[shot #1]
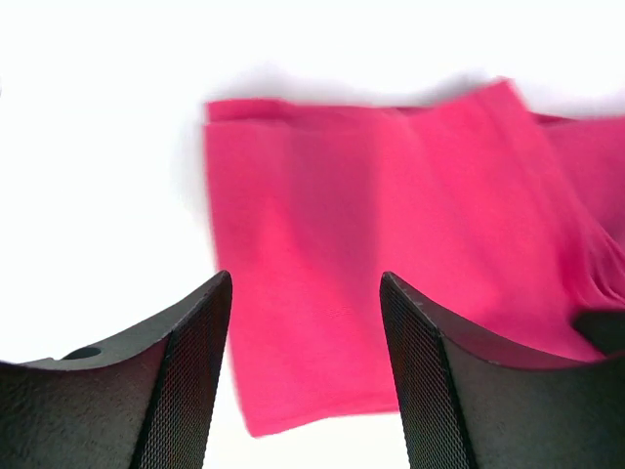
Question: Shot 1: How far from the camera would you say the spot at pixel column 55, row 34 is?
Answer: Around 24.6 cm

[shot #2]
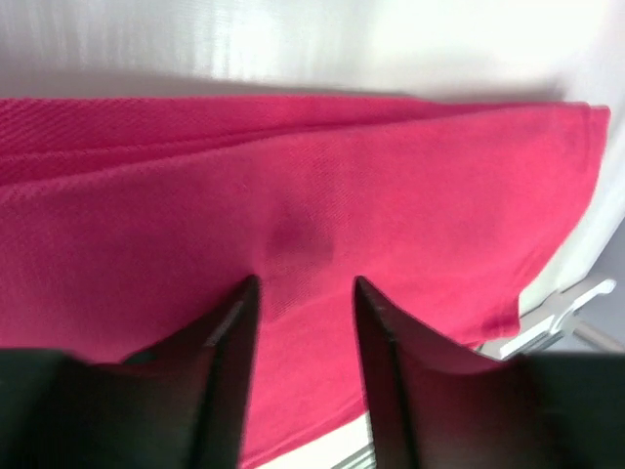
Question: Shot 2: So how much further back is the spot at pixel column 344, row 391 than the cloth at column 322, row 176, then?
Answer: Around 11.3 cm

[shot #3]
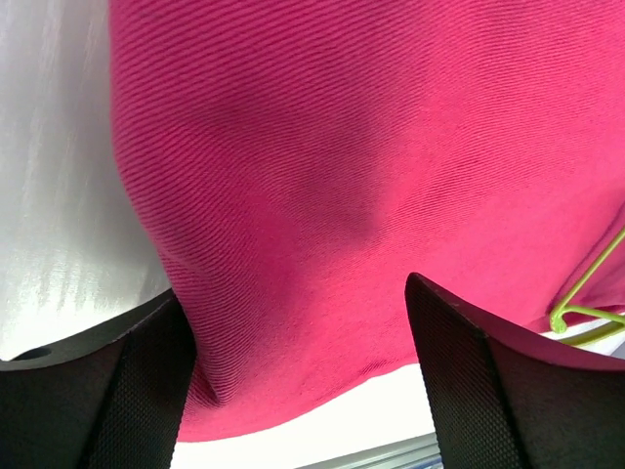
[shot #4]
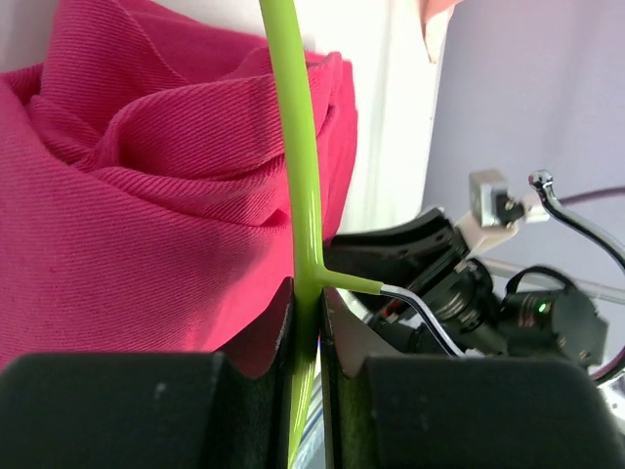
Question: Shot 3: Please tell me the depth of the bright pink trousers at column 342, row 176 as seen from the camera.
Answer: Around 12.4 cm

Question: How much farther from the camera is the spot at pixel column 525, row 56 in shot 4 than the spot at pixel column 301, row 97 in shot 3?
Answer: 55.0 cm

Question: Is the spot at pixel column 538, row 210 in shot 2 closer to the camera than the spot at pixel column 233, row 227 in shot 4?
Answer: No

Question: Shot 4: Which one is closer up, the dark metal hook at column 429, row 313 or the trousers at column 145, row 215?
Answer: The trousers

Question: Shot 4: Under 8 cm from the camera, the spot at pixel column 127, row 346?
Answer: No

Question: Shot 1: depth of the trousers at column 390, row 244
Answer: Around 25.8 cm

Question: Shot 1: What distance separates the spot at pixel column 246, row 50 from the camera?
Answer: Around 25.7 cm

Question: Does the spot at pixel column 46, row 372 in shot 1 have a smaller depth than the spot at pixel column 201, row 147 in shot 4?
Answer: Yes

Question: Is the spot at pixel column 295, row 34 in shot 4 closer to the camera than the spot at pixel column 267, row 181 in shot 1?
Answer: Yes

